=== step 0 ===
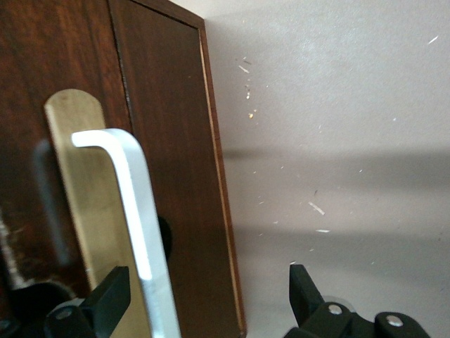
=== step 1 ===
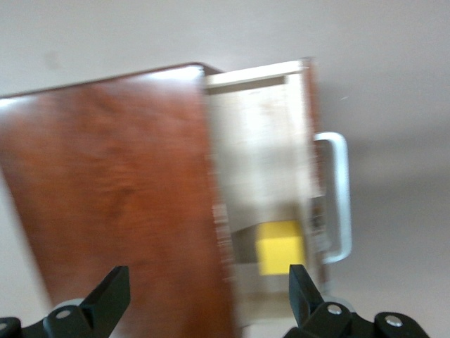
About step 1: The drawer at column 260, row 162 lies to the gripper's right.
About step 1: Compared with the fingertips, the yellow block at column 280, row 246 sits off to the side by 6.9 cm right.
